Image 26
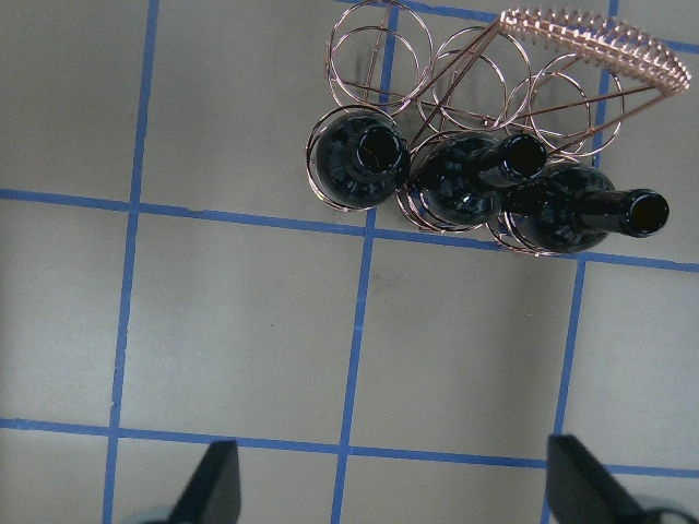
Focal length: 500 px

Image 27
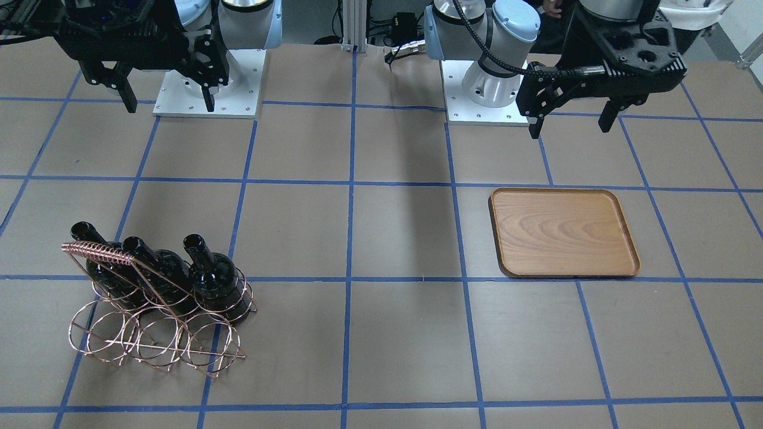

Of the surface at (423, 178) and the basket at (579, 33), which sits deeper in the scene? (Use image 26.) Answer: The surface at (423, 178).
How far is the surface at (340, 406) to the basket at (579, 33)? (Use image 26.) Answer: ~43.2 centimeters.
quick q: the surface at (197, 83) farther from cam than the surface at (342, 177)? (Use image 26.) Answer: Yes.
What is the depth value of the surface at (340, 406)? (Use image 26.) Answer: ~54.4 centimeters.
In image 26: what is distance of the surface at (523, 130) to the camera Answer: ~54.0 centimeters.
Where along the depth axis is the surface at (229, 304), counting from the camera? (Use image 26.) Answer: ~52.8 centimeters.
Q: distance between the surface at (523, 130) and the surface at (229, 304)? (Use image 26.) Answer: ~36.2 centimeters.
